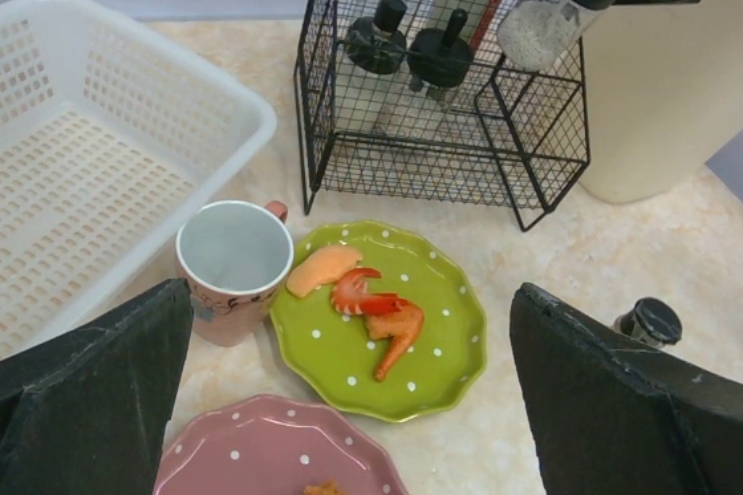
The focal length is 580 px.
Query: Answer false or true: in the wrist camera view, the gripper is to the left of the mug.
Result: false
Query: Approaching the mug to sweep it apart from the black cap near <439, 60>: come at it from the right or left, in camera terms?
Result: right
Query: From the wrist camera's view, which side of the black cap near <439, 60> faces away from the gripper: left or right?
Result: right
